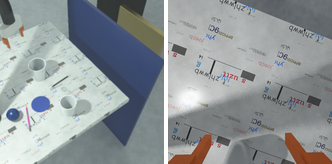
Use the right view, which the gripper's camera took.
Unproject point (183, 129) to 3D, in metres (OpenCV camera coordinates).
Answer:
(-0.181, 0.130, 0.280)

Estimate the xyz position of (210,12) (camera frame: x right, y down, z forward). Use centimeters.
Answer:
(-10.0, -17.6, 26.6)

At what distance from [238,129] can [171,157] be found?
0.203 m

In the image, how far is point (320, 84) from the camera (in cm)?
29.3

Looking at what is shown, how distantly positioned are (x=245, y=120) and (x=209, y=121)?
0.319ft

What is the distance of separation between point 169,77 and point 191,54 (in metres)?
0.085

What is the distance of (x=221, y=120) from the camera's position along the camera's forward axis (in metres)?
0.284

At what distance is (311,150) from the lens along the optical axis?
0.303 metres

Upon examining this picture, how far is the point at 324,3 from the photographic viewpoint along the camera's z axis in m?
1.120

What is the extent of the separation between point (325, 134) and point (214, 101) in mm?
318

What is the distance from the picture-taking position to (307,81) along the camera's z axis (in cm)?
29.0

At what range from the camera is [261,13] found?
0.273m

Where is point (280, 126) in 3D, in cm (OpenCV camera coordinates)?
(8.2, 12.1, 29.4)

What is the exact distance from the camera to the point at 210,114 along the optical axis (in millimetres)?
281

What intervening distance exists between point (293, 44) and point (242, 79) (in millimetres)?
161

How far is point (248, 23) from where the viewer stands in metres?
0.273

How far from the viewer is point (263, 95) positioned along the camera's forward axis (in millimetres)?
286
